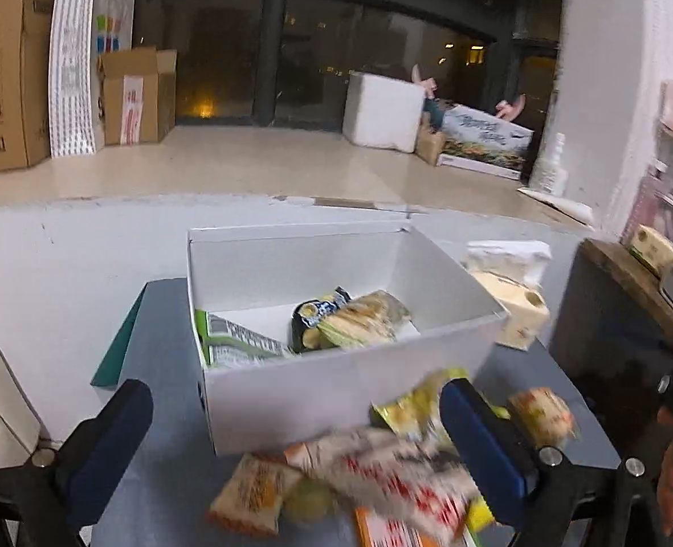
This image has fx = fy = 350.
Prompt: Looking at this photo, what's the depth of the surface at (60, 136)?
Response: 50.4 centimetres

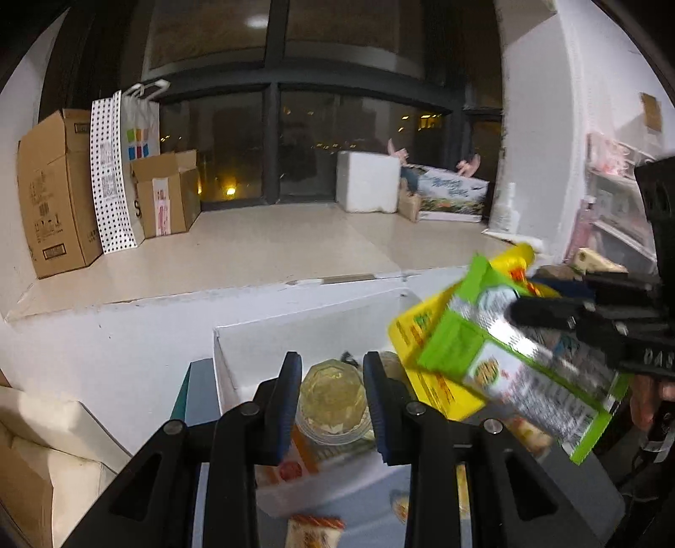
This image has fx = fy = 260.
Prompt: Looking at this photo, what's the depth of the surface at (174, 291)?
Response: 33.9 centimetres

